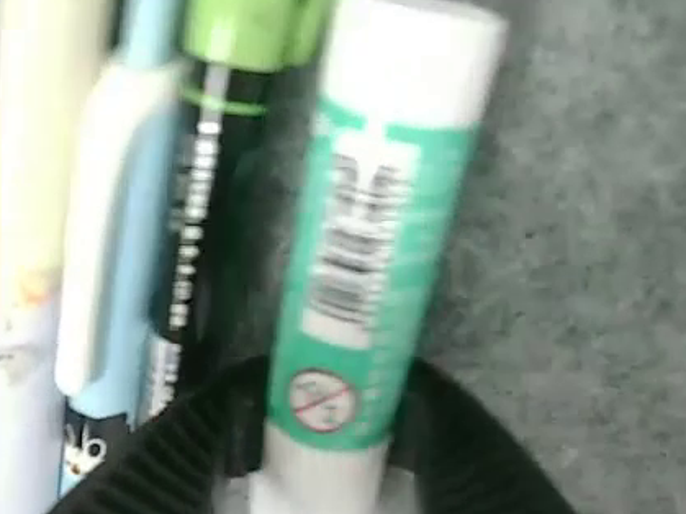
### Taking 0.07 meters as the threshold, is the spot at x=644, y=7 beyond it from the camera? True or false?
True.

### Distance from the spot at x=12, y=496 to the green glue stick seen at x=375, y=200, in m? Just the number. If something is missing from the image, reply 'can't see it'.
0.081

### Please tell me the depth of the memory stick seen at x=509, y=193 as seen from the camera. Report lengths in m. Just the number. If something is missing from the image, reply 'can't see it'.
can't see it

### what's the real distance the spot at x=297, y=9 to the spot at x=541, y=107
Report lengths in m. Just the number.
0.035

